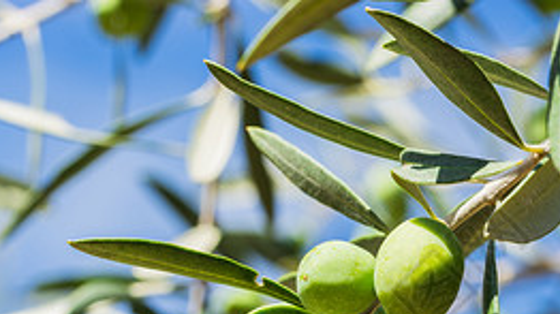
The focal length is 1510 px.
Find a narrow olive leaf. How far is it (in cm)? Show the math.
Location: (184, 263)
Edges: (71, 242), (298, 297)
Apparent span = √((298 - 71)² + (297 - 242)²) = 234 px
Real span ≈ 4.9 cm
Depth = focal length · real span / apparent span = 1510 · 4.9 / 234 = 31.6 cm
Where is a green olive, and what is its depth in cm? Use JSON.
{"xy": [417, 272], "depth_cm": 29.1}
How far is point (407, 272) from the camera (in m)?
0.292
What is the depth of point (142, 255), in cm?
31.2
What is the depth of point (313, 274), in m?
0.305
